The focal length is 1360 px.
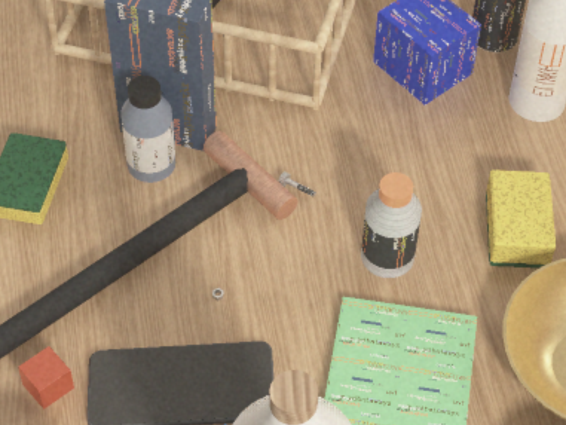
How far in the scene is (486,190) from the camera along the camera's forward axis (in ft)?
4.36

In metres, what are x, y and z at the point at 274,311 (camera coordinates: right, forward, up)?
(-0.008, 1.250, -0.090)

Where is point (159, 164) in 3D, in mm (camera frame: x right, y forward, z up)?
(-118, 1318, 47)

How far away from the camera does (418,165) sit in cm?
135.4

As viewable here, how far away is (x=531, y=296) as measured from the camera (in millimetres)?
1220

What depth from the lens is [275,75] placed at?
4.511 ft

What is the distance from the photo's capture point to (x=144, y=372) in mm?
1202

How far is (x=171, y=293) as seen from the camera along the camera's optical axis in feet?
4.13

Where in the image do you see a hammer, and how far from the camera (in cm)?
(144, 245), 126.3 cm

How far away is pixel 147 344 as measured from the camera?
1.23 m

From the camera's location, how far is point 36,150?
1327 mm

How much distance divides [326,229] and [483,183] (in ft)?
0.55

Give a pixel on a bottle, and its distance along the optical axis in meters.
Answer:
[553, 31], 1.286 meters
